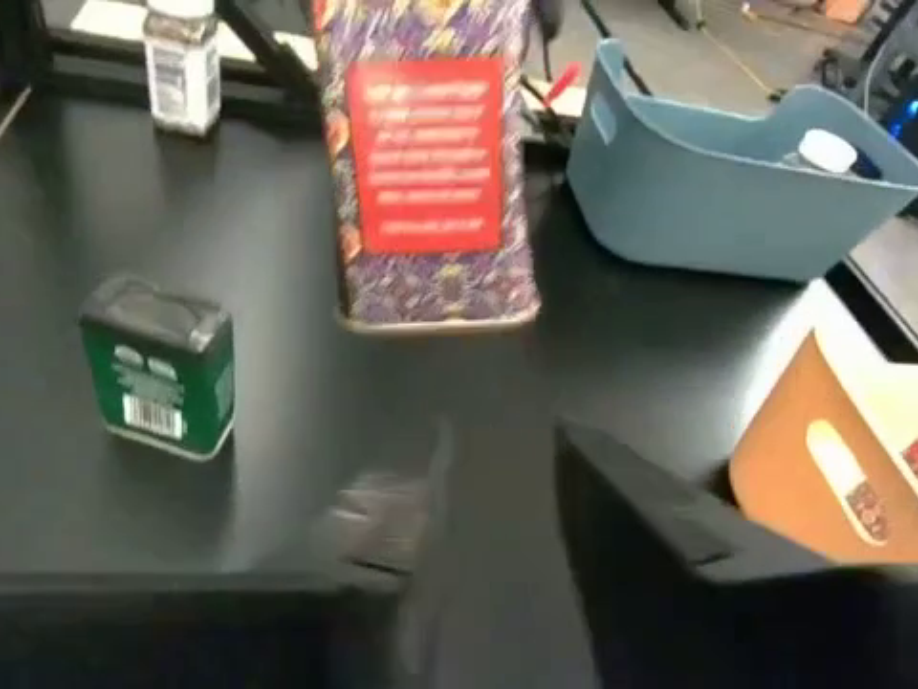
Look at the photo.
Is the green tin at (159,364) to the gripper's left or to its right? left
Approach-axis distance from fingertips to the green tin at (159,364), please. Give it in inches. 5.9
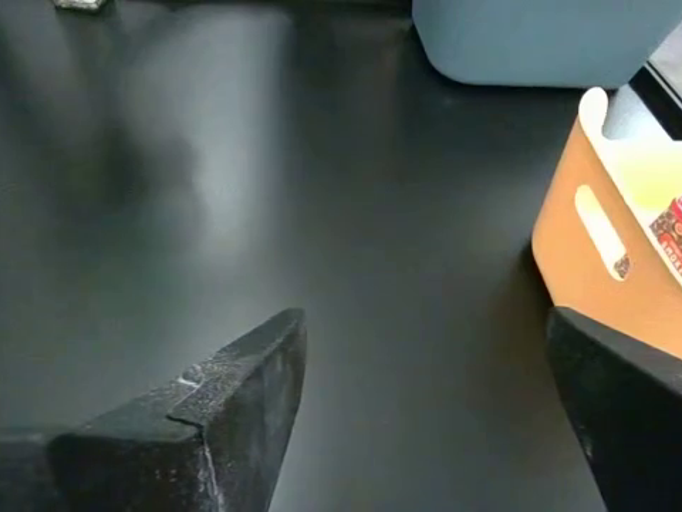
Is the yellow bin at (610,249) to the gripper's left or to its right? right
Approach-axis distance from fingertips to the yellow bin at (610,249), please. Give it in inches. 5.9
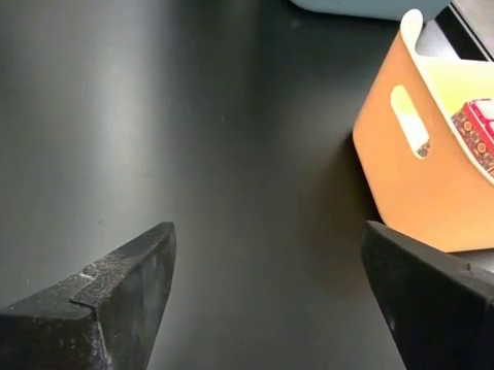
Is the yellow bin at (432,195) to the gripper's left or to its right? right
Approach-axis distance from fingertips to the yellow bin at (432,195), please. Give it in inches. 4.5
